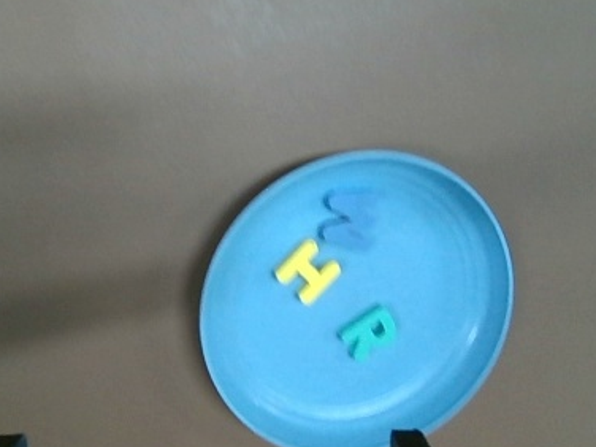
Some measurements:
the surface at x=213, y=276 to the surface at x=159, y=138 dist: 8.4 cm
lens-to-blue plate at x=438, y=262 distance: 40.2 cm
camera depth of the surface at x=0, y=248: 33.7 cm
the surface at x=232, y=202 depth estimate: 36.4 cm
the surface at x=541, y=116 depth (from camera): 40.0 cm
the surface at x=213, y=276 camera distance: 34.8 cm
